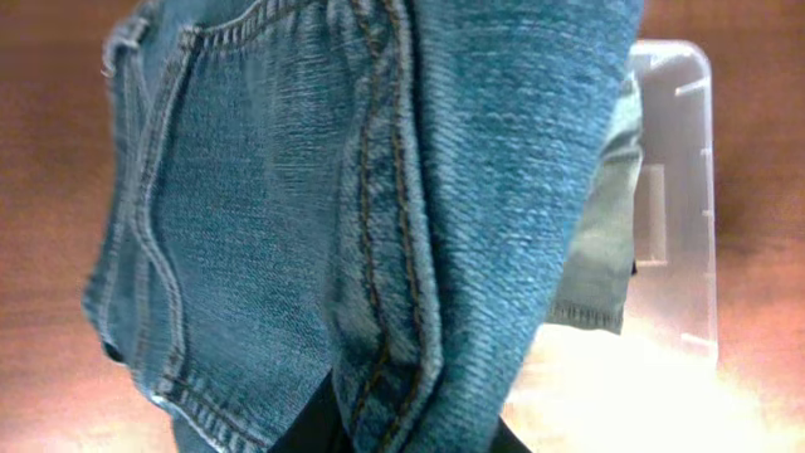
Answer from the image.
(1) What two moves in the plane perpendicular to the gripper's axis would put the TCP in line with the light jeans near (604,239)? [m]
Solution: 0.179 m right / 0.097 m down
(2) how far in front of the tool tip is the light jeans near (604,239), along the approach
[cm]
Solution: 25.0 cm
